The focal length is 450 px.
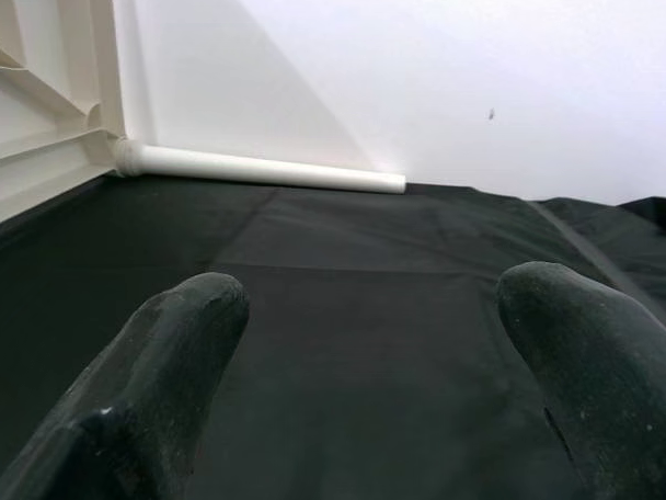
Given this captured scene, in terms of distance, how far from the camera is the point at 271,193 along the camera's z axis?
557 mm

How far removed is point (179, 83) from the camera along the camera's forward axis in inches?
23.48

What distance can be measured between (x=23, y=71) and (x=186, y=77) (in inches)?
8.43

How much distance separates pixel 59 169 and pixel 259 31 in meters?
0.29

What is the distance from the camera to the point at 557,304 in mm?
80

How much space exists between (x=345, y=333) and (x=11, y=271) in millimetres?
261

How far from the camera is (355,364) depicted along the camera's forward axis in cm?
25.4

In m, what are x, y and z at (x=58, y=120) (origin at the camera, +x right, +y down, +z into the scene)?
(-0.292, -0.139, 0.465)

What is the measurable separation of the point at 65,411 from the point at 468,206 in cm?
53.5

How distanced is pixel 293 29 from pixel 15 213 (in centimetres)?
37.8

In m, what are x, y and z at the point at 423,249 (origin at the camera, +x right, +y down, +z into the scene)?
(0.086, -0.001, 0.419)

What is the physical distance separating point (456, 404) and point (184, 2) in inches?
22.30

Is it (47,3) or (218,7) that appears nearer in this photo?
(47,3)

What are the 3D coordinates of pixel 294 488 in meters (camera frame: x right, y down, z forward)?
(-0.016, 0.096, 0.179)

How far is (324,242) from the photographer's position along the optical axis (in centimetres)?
42.0

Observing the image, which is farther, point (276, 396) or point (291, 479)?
point (276, 396)

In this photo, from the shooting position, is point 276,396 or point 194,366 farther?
point 276,396

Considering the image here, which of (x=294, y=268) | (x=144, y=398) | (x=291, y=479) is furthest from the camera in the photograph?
(x=294, y=268)

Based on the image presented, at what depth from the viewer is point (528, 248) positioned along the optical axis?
44.3cm

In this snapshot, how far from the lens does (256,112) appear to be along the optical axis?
0.60 m

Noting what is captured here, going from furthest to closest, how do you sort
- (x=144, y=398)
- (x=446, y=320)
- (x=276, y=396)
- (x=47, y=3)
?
1. (x=47, y=3)
2. (x=446, y=320)
3. (x=276, y=396)
4. (x=144, y=398)

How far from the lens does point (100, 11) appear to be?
1.673 ft

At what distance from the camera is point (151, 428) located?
0.205 ft
